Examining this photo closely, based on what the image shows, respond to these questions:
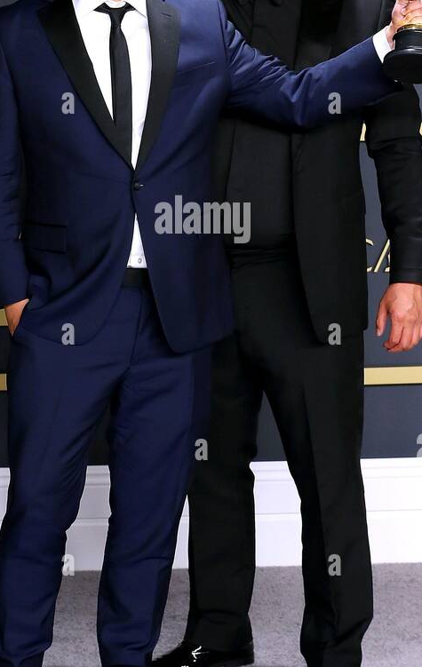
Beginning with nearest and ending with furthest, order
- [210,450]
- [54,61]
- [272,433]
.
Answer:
1. [54,61]
2. [210,450]
3. [272,433]

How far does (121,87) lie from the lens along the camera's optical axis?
2292 millimetres

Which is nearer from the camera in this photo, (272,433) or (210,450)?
(210,450)

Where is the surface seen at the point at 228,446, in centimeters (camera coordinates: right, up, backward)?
(4, -25, -271)

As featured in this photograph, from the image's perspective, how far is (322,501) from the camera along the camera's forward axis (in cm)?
256

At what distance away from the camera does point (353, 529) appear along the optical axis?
101 inches

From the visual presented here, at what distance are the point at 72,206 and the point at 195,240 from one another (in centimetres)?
25

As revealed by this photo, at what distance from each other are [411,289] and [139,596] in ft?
2.73

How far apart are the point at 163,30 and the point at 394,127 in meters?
0.53

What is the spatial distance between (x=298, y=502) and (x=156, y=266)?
1.33 metres

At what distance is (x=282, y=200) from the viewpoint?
2.50m

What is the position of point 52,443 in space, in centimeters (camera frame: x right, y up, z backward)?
(-30, -21, -234)

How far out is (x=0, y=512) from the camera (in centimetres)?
337

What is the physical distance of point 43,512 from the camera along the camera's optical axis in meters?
2.37

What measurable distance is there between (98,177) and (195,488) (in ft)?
2.60

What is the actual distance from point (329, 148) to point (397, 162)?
0.49 ft

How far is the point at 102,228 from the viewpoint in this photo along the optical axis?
2.30 m

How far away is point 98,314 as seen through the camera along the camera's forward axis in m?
2.32

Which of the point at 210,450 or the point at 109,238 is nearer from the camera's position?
the point at 109,238

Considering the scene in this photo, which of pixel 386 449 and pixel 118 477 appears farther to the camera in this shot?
pixel 386 449

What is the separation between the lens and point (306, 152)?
2.47m

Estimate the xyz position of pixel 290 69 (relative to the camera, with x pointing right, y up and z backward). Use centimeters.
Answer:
(17, 55, -253)

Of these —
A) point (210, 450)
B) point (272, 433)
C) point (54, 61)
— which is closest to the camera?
point (54, 61)
